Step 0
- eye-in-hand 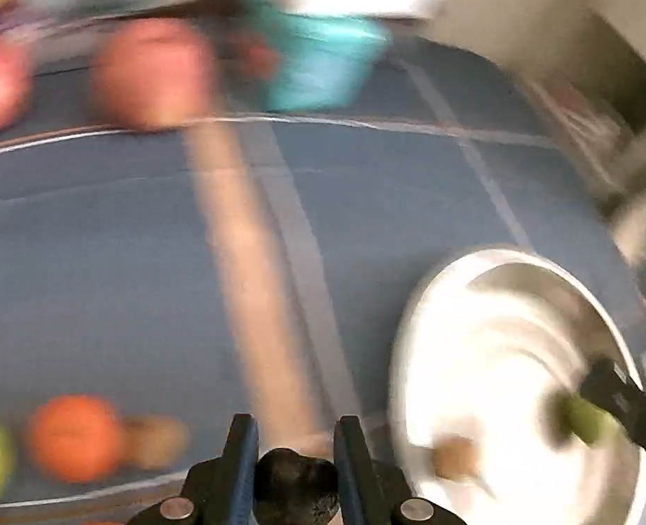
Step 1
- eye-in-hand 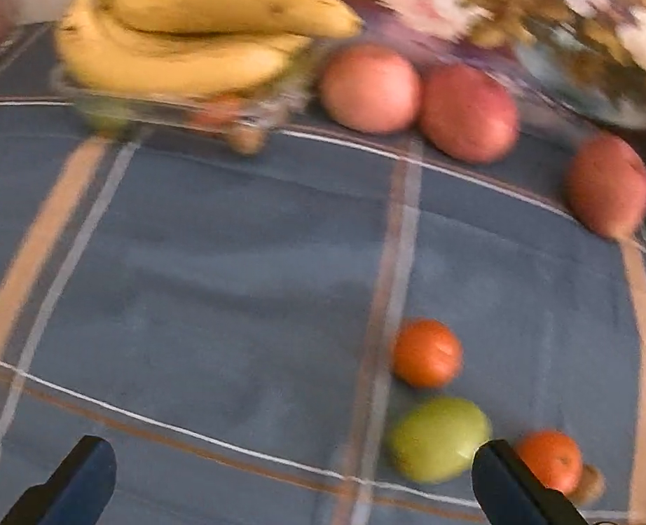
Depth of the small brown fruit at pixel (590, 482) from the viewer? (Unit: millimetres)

190 millimeters.

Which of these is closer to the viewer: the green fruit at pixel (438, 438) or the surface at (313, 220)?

The green fruit at pixel (438, 438).

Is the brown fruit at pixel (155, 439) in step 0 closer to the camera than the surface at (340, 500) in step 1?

Yep.

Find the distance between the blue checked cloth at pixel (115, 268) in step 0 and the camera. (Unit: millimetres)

213 millimeters.

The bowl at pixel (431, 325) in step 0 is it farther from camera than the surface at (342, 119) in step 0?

Nope.

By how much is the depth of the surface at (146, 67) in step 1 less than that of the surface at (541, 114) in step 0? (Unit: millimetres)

268 millimeters.

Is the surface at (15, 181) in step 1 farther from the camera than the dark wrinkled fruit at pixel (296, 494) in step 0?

Yep.

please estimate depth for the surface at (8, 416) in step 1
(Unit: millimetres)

183 millimeters.

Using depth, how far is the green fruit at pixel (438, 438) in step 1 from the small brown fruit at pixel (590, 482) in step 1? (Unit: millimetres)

111 millimeters.

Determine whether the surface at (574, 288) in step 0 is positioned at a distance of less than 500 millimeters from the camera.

Yep.

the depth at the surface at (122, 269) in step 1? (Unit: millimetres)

240 millimeters.

